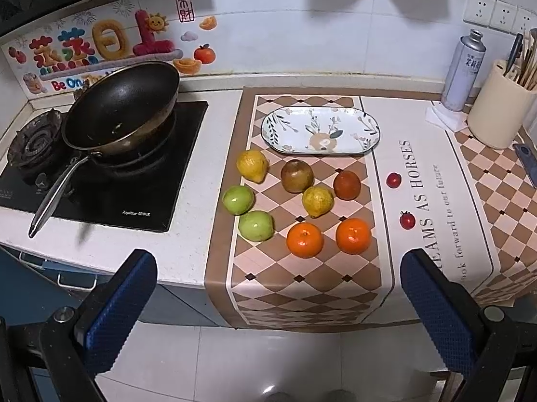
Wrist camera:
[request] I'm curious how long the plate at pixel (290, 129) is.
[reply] about 27.8 cm
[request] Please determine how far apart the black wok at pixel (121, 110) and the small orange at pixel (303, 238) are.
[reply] about 57.0 cm
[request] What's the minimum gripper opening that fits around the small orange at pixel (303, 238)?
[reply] about 6.2 cm
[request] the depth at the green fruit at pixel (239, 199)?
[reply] about 53.9 cm
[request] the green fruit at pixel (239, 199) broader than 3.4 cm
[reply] yes
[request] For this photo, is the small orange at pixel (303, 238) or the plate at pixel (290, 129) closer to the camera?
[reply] the small orange
